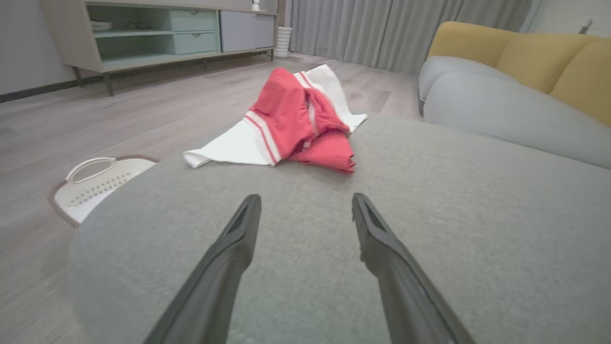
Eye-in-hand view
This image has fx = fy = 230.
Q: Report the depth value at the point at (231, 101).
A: 151.3 centimetres
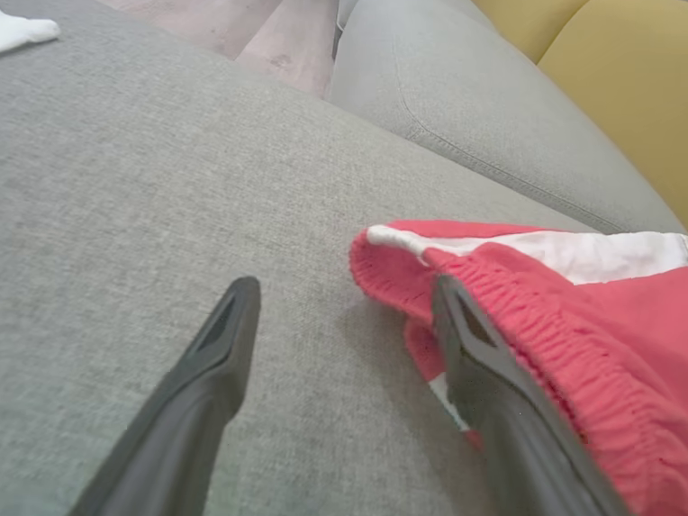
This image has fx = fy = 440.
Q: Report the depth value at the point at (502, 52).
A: 102.7 centimetres
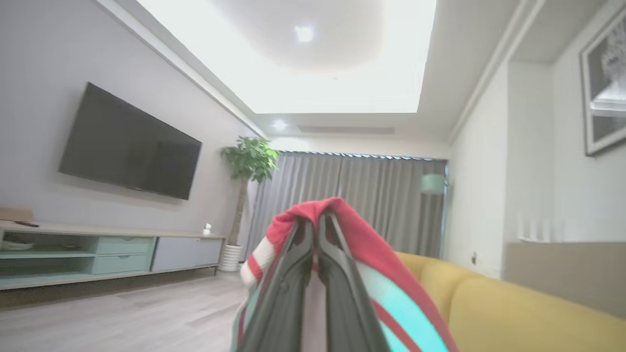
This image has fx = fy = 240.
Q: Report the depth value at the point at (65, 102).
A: 168.3 centimetres
